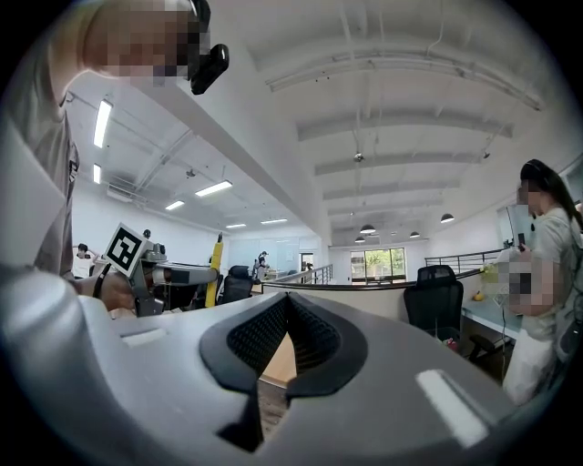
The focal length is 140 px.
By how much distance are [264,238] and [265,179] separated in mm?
4900

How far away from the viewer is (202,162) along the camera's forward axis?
121.39 inches

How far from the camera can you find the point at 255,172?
55.62 inches

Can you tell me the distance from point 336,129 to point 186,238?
6736 millimetres

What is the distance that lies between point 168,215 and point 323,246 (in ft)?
22.51

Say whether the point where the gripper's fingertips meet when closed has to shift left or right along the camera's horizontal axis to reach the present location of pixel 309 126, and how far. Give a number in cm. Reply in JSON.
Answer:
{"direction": "right", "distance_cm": 37.4}

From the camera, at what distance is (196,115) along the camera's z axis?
0.71 m

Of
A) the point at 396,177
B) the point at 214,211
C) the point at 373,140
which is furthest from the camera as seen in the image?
the point at 214,211

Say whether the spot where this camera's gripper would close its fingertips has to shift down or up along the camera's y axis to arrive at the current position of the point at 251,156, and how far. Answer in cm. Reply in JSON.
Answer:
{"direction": "up", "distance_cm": 73.0}

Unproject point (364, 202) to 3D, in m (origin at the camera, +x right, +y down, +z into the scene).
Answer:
(2.745, -0.953, 4.688)

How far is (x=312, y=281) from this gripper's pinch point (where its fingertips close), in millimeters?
3882

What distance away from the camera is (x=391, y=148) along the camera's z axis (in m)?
2.69

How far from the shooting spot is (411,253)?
18.562 ft

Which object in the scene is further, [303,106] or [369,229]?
[369,229]

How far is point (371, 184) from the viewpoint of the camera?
4.31m

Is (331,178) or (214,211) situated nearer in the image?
(331,178)

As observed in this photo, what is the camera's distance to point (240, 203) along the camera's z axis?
5734 mm

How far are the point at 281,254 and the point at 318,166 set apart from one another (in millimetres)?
3885

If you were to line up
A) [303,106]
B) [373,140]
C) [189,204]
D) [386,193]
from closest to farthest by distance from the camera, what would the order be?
[303,106], [373,140], [386,193], [189,204]

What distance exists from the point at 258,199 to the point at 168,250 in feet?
14.20

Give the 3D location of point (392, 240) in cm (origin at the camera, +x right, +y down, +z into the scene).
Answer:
(517.7, 64.0, 607.9)

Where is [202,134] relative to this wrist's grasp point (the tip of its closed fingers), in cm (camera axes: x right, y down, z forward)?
(-70.9, -82.1, 77.4)

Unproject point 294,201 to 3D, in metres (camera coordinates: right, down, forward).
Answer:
(0.068, -0.438, 2.231)

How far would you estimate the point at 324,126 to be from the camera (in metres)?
2.26

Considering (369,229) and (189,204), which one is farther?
(189,204)

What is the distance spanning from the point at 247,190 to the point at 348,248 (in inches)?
217.99

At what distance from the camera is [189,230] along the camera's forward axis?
5.49 meters
